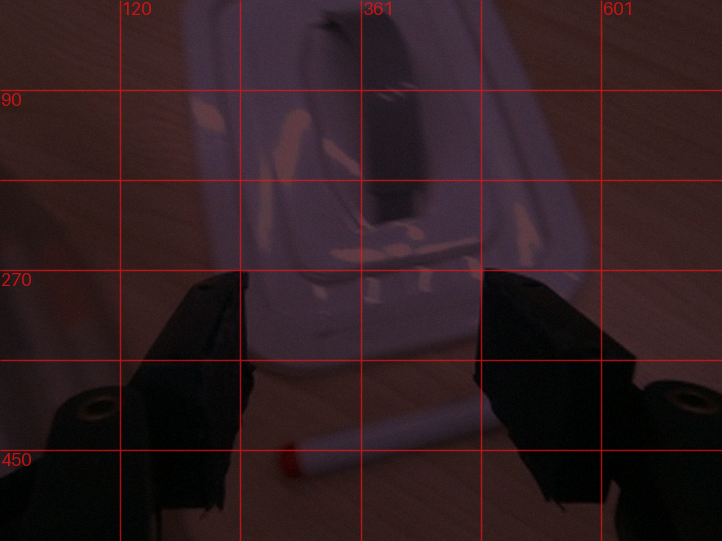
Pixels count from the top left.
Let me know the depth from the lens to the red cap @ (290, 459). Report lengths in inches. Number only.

7.9

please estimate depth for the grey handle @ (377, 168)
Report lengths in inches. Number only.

8.9

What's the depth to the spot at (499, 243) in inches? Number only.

9.4

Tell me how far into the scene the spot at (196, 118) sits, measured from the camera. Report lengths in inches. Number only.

10.1

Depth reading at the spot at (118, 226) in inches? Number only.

9.7

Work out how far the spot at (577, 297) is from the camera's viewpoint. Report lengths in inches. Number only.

9.4

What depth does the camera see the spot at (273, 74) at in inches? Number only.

10.6

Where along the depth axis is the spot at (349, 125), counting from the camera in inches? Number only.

10.1

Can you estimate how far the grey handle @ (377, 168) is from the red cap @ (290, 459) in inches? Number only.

5.0

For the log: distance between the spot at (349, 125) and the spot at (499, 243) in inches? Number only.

3.7

